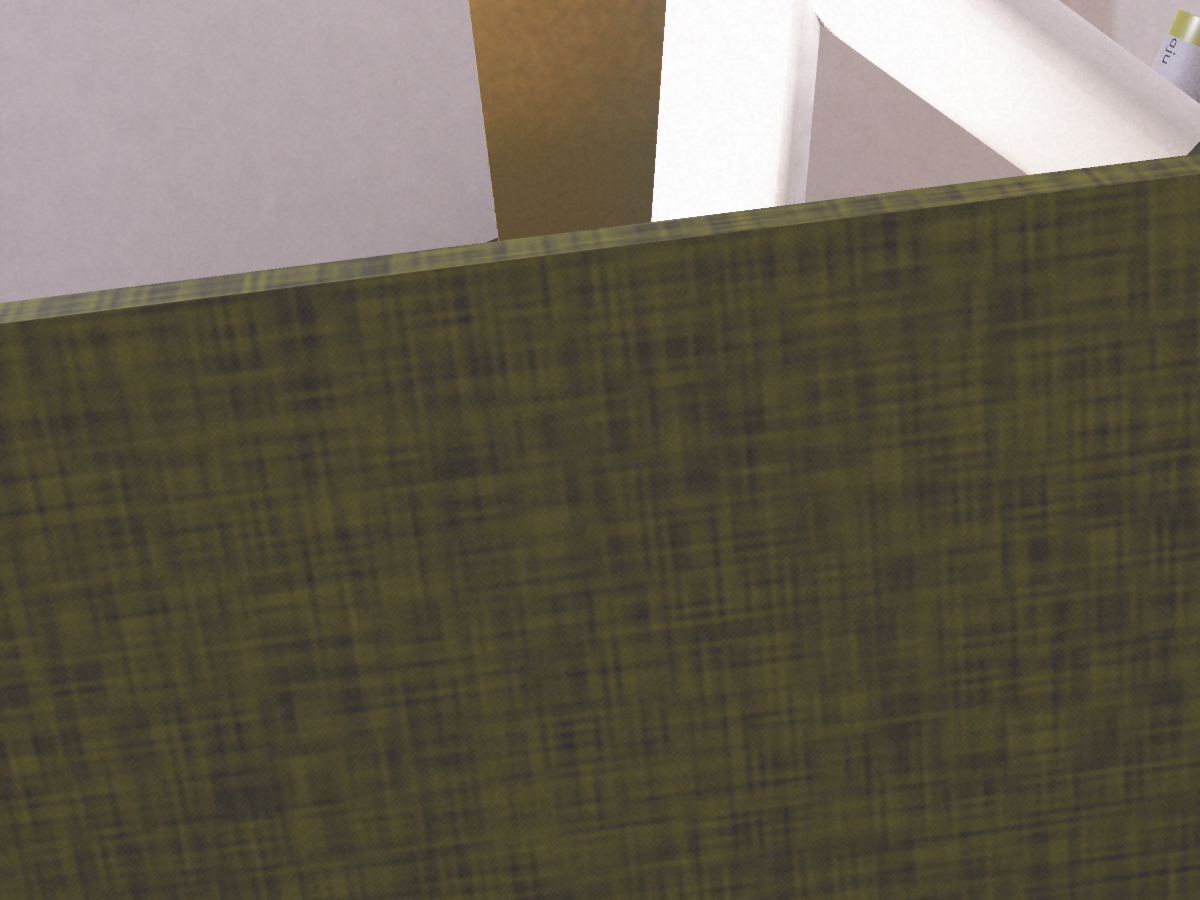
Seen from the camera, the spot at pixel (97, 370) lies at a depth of 70.1 centimetres.
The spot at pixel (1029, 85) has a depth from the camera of 107.1 centimetres.
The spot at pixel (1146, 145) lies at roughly 107.7 centimetres from the camera.
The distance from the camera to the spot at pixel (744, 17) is 106.8 centimetres.
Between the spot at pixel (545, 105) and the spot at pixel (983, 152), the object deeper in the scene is the spot at pixel (983, 152).
